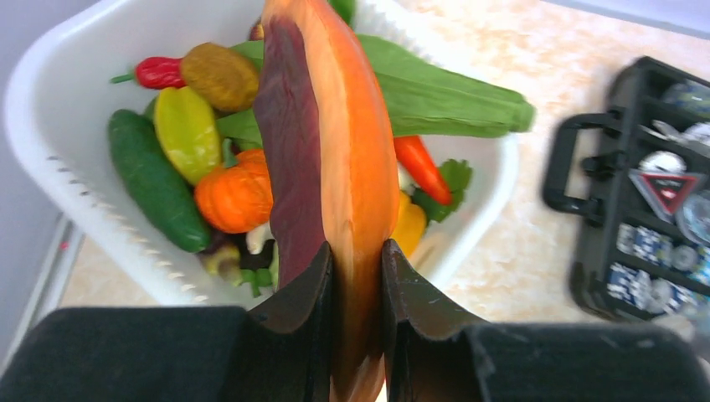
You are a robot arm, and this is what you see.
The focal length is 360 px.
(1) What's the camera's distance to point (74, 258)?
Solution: around 14.6 inches
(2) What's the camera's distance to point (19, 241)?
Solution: around 14.2 inches
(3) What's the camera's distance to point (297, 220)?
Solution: around 6.2 inches
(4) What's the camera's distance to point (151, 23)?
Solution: around 12.1 inches
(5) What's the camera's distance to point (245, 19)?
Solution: around 14.5 inches
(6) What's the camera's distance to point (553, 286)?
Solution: around 16.5 inches
